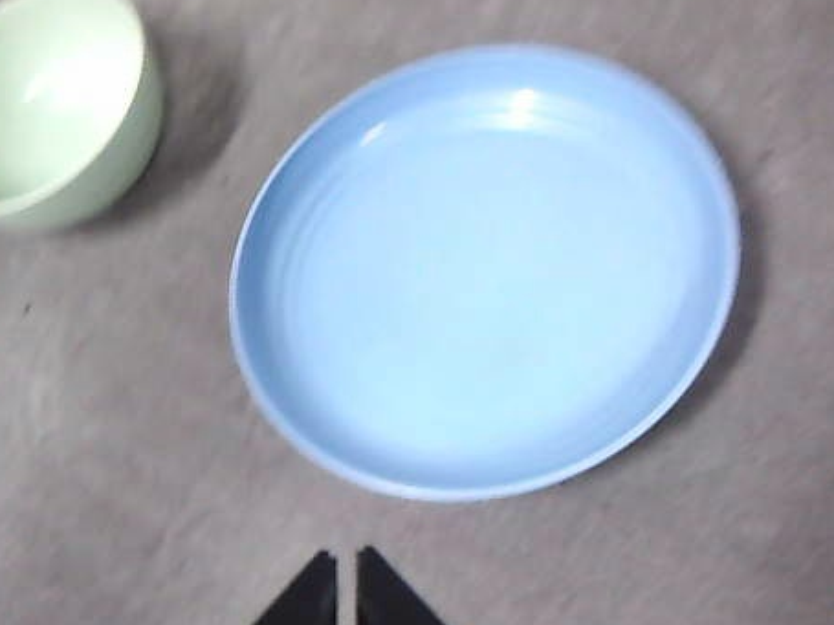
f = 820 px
### Should someone behind the camera, looking the same way, grab the green bowl seen at (37,110) with their left or right hand to avoid reaching across their body? Return JSON.
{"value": "left"}

### In a per-half count of items, which half's total, left or right, does the green bowl seen at (37,110) not add to? Return JSON.
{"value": "right"}

